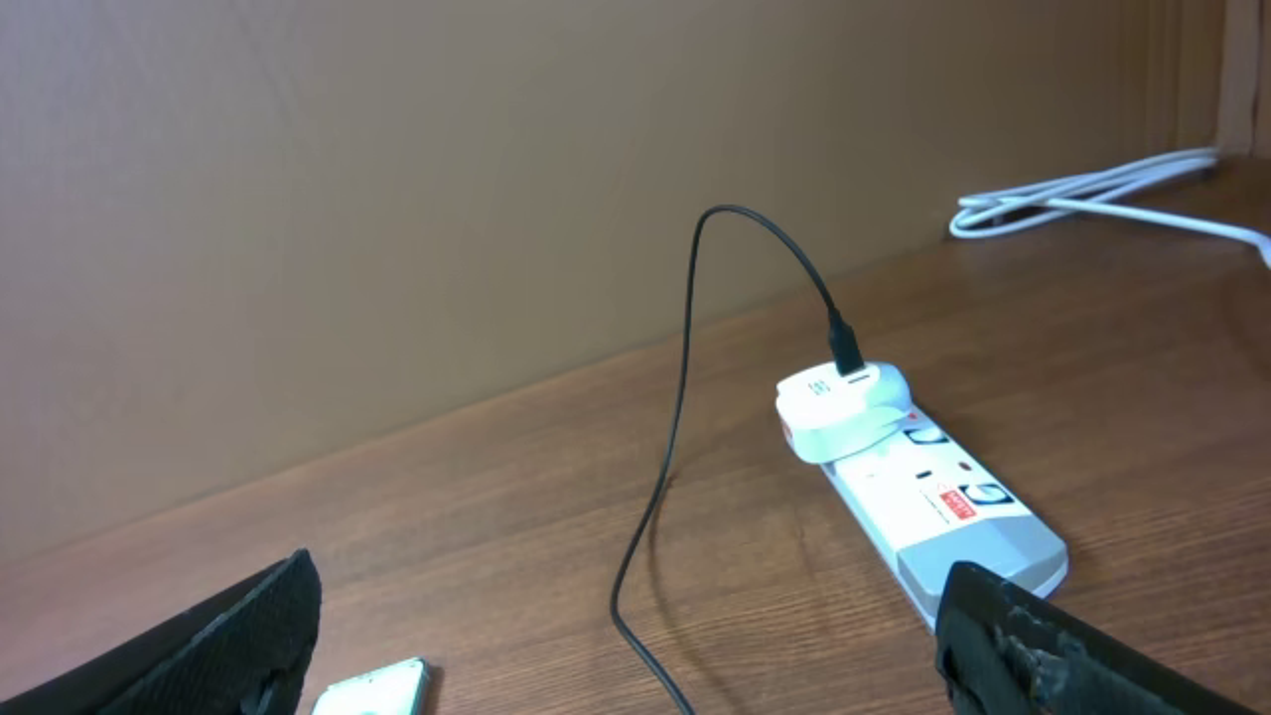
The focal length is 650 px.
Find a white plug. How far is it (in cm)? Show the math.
Pixel: (841, 410)
Edge pixels: (783, 427), (905, 386)
Apparent size = √((905 − 783)² + (427 − 386)²) = 129 px
Actual size ≈ 6.8 cm
Distance = focal length × actual size / apparent size = 650 × 6.8 / 129 = 34.3 cm
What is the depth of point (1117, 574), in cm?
26.4
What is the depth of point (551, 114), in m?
0.55
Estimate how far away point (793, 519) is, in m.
0.36
